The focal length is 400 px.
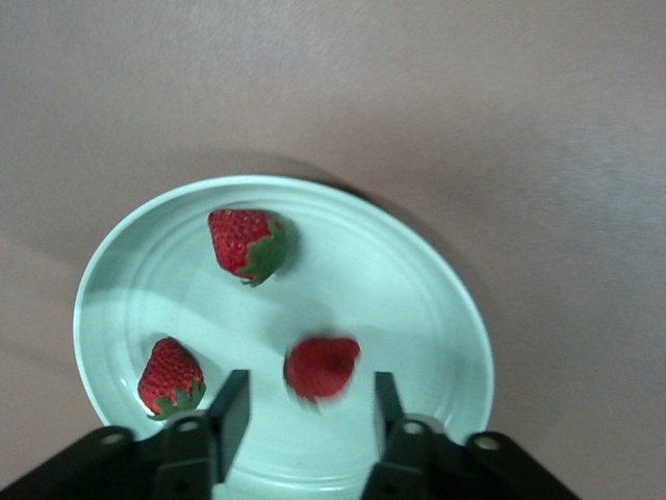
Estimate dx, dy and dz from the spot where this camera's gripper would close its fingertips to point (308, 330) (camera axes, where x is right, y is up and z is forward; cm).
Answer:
(-0.4, 2.4, 3.7)

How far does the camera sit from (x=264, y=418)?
22.4cm

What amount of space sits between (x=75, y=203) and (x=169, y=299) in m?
0.07

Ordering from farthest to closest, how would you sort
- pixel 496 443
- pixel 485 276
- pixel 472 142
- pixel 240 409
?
pixel 485 276 → pixel 472 142 → pixel 240 409 → pixel 496 443

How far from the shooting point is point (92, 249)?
0.21m

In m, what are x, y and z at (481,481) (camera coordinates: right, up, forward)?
(0.036, -0.057, 0.100)

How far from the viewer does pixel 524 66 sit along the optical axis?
15.3 centimetres

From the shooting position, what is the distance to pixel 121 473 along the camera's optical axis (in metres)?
0.10

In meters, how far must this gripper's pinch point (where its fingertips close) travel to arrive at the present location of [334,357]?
0.03

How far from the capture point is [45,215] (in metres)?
0.20

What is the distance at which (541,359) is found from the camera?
19.8 cm

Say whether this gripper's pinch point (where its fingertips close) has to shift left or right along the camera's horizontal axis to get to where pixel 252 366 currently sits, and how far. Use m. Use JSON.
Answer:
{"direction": "left", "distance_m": 0.034}

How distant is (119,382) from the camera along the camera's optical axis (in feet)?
0.70

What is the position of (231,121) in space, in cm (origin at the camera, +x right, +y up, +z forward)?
(-4.5, 5.7, 17.4)

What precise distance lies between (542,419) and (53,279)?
10.68 inches

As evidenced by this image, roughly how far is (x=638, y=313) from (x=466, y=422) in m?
0.09

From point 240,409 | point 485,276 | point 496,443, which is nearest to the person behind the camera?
point 496,443

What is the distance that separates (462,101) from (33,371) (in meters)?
0.28

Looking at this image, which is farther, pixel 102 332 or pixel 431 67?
pixel 102 332

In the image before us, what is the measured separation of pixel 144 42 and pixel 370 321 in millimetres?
157

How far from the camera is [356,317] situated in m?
0.20

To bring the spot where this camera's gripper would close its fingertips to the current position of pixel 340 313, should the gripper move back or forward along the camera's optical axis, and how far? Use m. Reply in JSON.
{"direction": "forward", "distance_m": 0.032}

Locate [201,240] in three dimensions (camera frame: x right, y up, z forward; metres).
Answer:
(-0.062, 0.007, 0.186)

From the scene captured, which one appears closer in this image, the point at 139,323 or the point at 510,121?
the point at 510,121

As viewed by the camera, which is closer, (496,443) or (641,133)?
(496,443)

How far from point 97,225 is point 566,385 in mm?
249

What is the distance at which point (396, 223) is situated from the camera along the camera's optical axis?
6.10 inches
